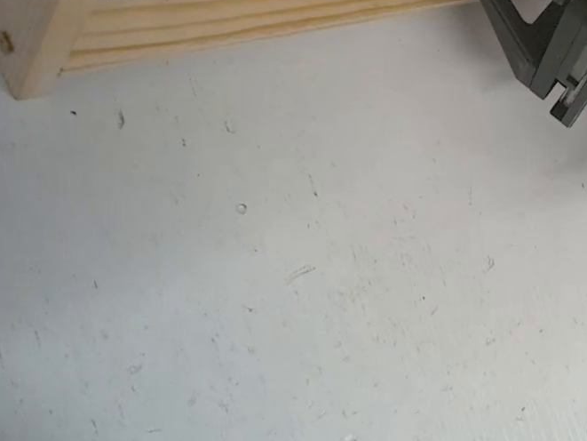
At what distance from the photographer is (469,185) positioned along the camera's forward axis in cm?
31.2

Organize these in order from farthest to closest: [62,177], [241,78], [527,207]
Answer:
[527,207] > [241,78] > [62,177]

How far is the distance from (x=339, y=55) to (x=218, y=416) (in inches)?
5.98

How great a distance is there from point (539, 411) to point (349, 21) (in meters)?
0.212

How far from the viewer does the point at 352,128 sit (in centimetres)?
28.9

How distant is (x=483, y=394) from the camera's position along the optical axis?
0.294 meters

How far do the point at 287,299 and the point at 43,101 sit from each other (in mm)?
103

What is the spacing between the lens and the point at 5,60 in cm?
23.1

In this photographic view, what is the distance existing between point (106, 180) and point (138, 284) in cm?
3.5

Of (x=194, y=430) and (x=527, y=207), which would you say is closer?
(x=194, y=430)

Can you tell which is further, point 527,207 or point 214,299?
point 527,207

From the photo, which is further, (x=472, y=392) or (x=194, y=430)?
(x=472, y=392)

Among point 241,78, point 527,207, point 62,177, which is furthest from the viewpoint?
point 527,207

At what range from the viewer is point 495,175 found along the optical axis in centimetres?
32.2

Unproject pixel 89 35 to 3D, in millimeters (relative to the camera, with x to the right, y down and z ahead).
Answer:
(-63, -60, 243)

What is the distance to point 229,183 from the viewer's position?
0.262 metres

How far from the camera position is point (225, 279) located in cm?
25.5

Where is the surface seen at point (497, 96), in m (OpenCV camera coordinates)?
(0.115, -0.067, 0.334)

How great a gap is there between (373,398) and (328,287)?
0.049m

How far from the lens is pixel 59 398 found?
0.231 meters

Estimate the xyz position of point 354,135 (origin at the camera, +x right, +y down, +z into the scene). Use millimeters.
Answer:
(29, -36, 289)

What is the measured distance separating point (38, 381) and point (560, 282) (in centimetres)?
24.3

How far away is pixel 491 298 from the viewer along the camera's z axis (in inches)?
12.04
